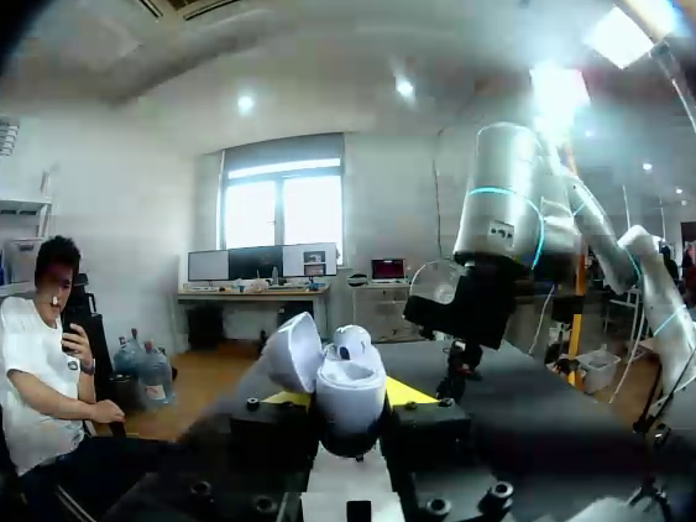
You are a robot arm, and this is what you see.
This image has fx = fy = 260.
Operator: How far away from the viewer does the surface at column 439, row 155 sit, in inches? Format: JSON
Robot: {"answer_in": 111.2}
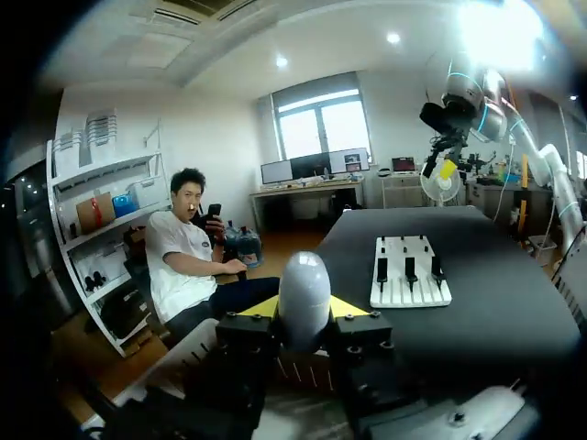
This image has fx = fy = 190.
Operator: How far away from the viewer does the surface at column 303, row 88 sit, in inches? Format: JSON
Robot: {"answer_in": 109.9}
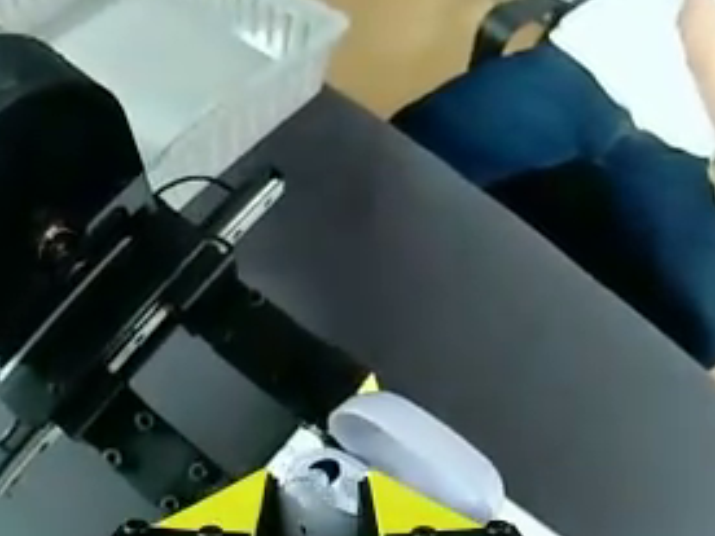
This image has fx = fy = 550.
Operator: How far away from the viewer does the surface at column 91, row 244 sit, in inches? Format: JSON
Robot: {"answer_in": 5.3}
